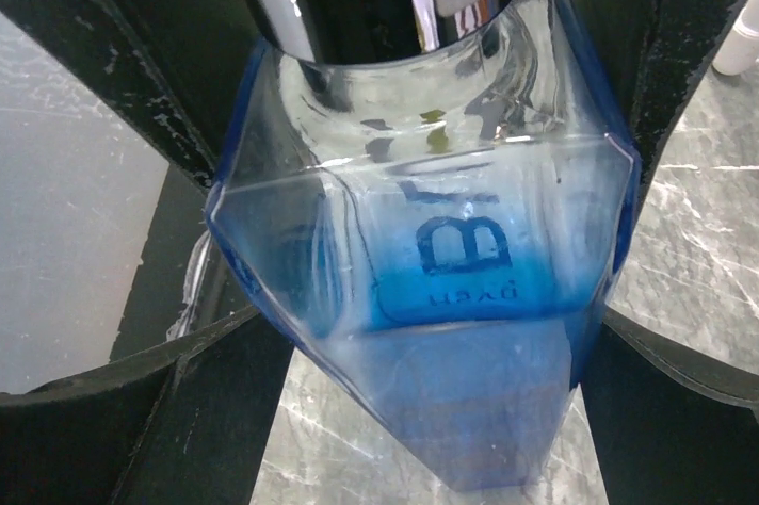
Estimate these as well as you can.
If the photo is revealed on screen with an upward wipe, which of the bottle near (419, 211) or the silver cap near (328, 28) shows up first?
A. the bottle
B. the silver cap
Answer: A
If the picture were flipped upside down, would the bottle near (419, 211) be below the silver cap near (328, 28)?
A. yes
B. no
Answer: B
